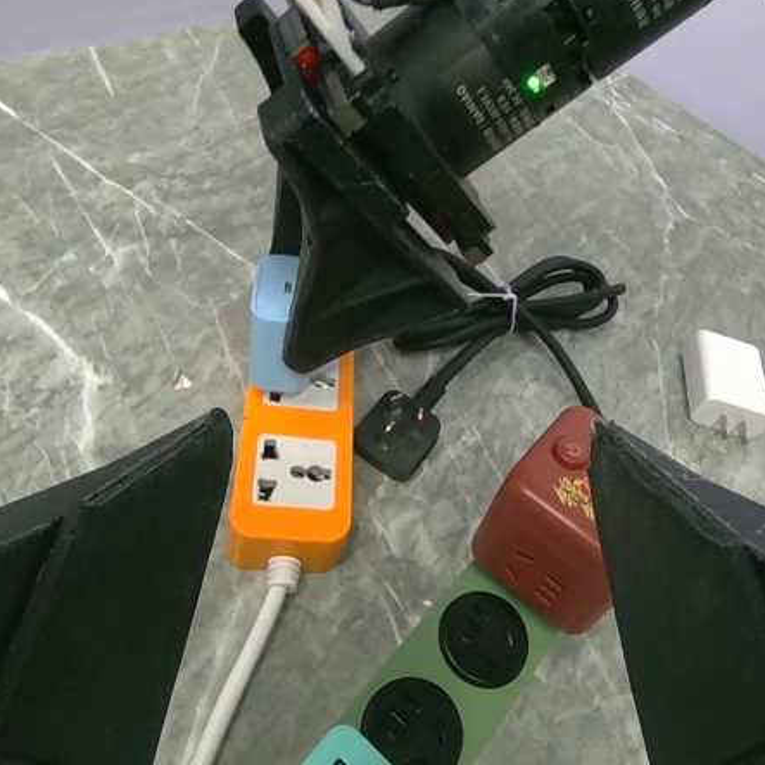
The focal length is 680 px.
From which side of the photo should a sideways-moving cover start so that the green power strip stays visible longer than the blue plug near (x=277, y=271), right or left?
left
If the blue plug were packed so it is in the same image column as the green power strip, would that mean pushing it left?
no
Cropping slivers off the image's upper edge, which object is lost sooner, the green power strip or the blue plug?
the blue plug
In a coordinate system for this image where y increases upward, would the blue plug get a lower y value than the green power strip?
no
